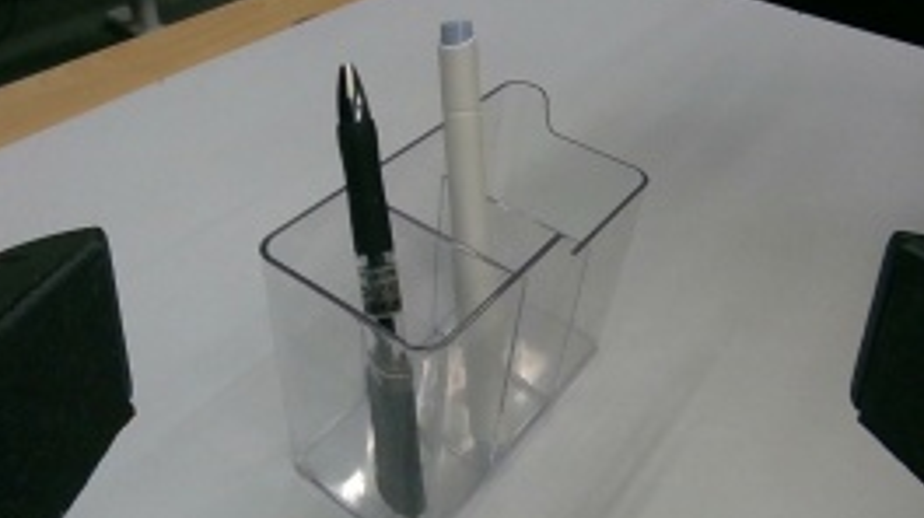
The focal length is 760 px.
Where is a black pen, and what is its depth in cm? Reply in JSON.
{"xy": [390, 376], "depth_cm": 19.3}
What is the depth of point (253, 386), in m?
0.30
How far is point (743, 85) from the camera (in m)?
0.49
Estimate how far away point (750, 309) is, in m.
0.34
